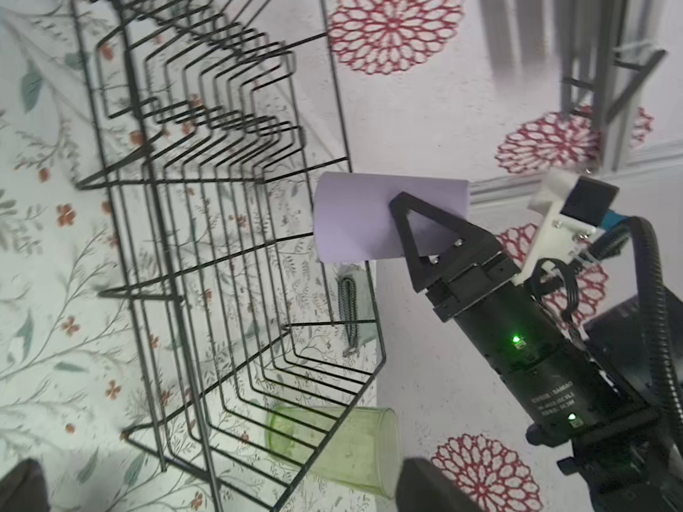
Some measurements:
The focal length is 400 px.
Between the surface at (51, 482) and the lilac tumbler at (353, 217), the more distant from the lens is the lilac tumbler at (353, 217).
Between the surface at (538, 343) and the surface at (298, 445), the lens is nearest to the surface at (538, 343).
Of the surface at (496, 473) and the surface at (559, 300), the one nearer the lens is the surface at (559, 300).
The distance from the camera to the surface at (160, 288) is 34.2 centimetres.
